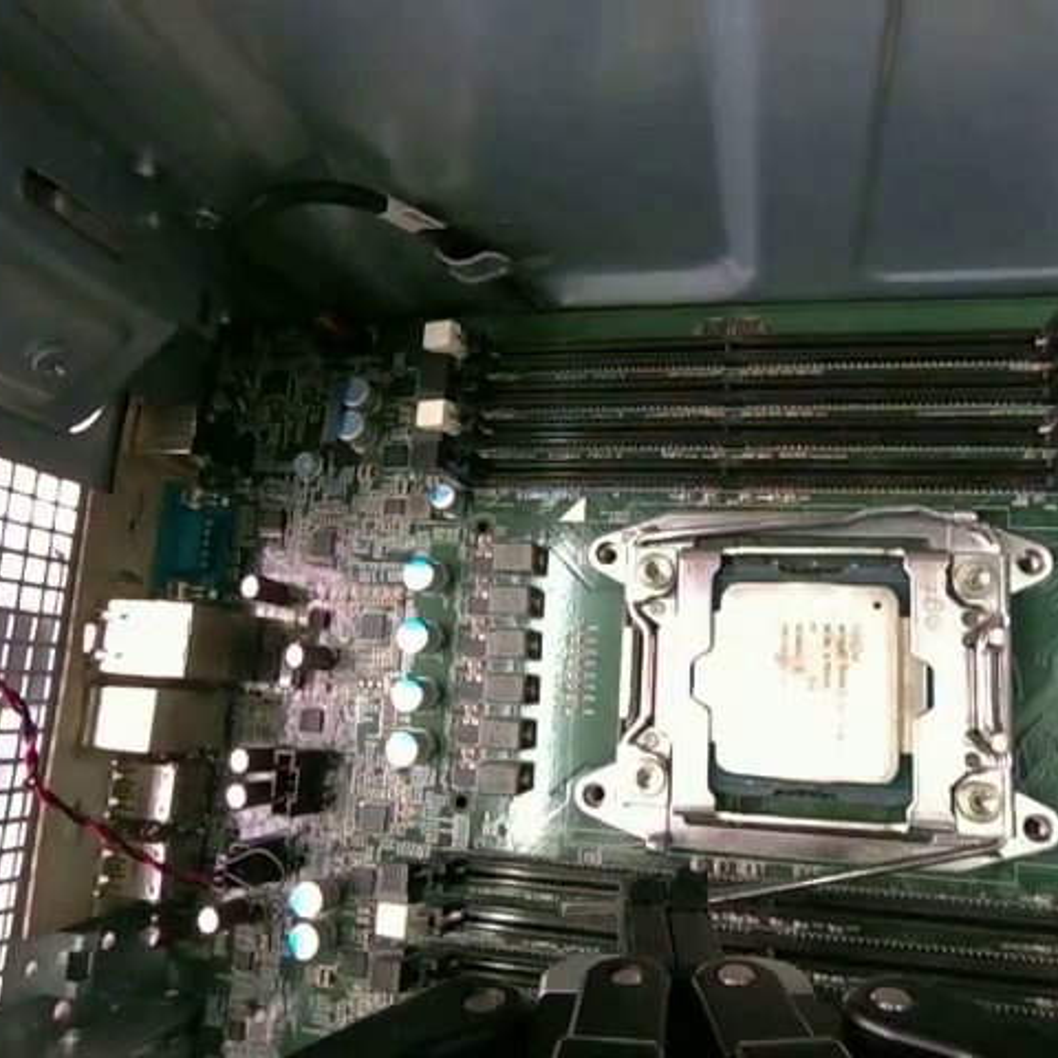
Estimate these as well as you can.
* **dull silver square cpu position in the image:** (812, 675)
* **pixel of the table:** Table not visible
